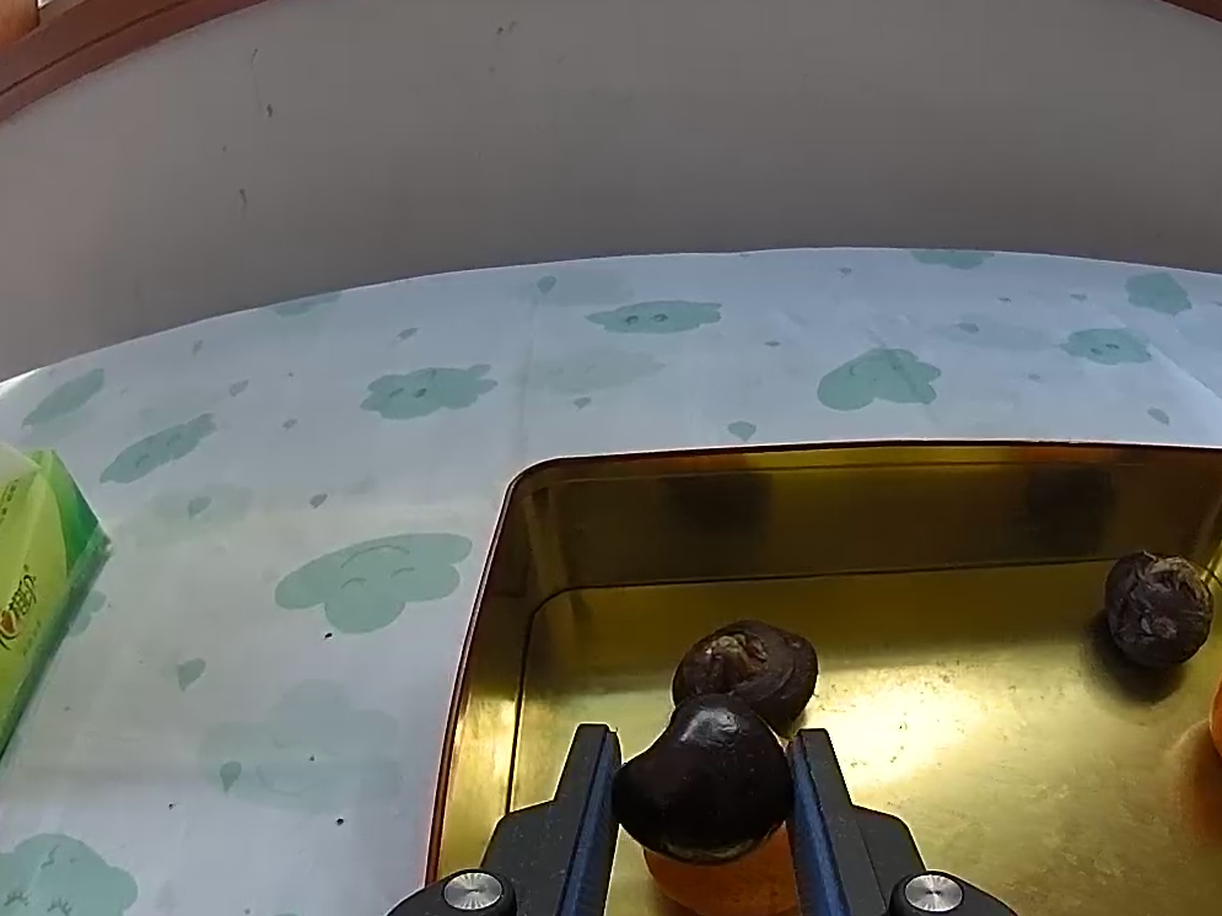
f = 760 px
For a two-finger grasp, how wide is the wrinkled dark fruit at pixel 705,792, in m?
Approximately 0.026 metres.
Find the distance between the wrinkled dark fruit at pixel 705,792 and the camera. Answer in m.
Maybe 0.106 metres.
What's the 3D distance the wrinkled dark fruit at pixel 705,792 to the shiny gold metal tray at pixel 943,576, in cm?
That's roughly 14.9 centimetres.
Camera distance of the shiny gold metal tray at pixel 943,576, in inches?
Maybe 9.1 inches.
